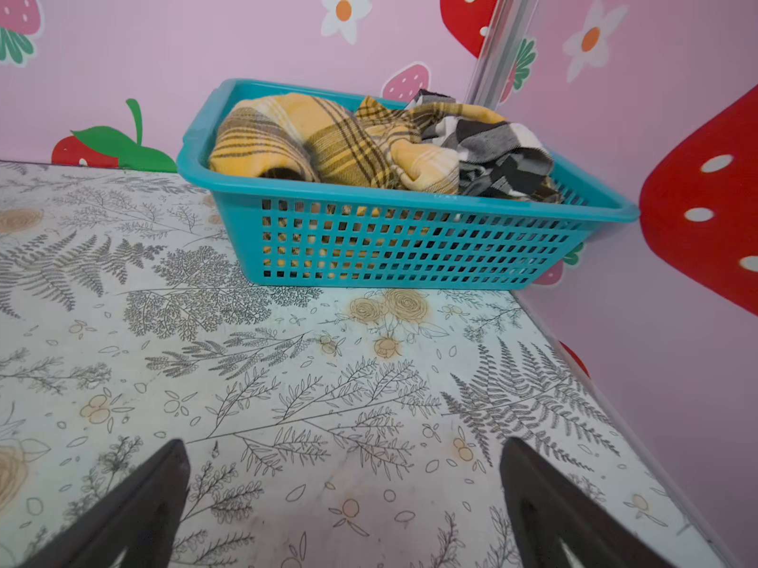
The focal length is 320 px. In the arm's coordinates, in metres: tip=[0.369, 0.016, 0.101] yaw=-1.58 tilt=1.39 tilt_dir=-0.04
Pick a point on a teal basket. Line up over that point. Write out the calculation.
Teal basket: at (386, 245)
Spot straight below the gripper: (312, 558)
Error right in the image ≈ 0.041 m
Error up in the image ≈ 0.168 m
Image right, in the arm's axes = (cos(yaw), sin(yaw)) = (cos(-1.58), sin(-1.58)) = (-0.009, -1.000)
Image up, in the arm's axes = (-sin(yaw), cos(yaw)) = (1.000, -0.009)
Move = error right · image right + error up · image up = 0.041 · (-0.009, -1.000) + 0.168 · (1.000, -0.009) = (0.168, -0.043) m
Target = tip + move = (0.369, 0.016) + (0.168, -0.043) = (0.537, -0.027) m
Distance to move = √(0.168² + (-0.043)²) = 0.173 m
Lined up before the move (within 0.02 m)? 0.173 ≥ 0.02, so no
